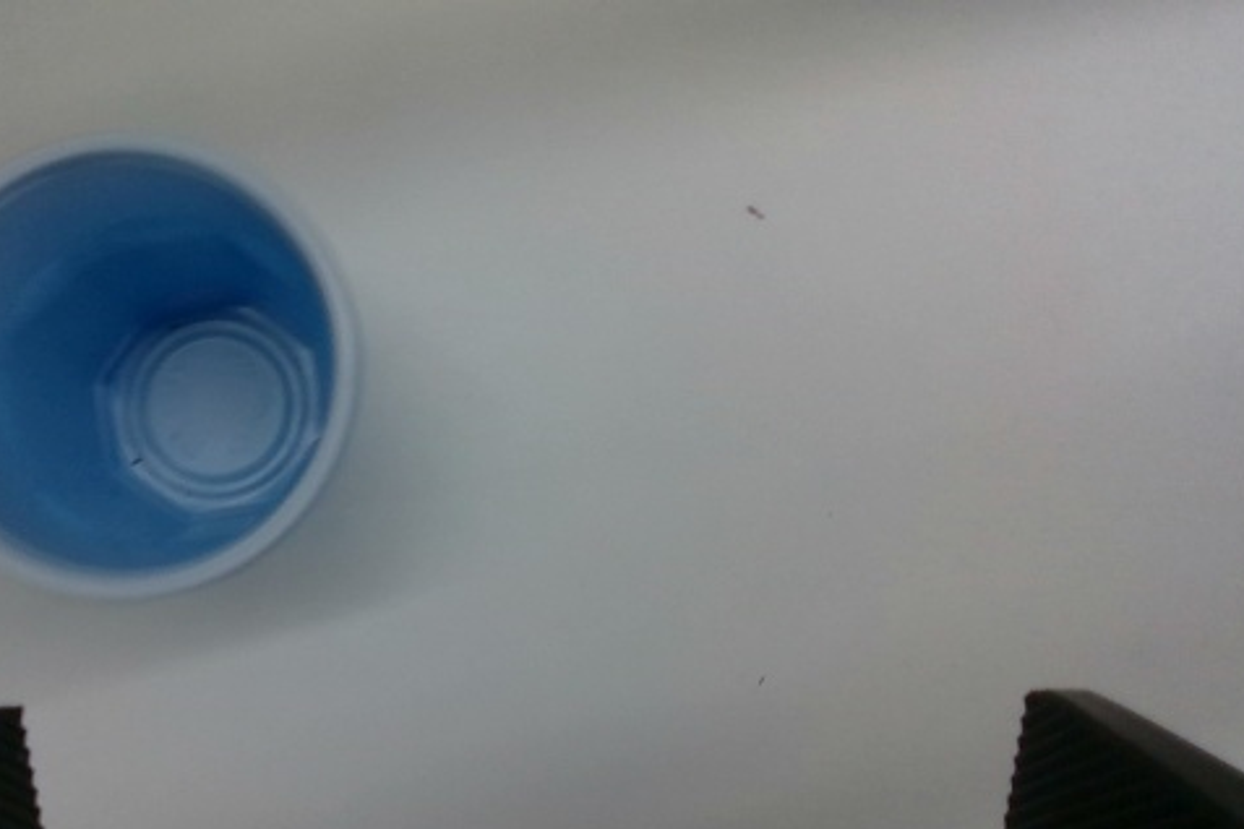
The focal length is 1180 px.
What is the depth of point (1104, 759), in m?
0.102
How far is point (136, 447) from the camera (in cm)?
25.6
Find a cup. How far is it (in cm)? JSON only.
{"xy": [129, 337], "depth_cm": 25.1}
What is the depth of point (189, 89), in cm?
26.8
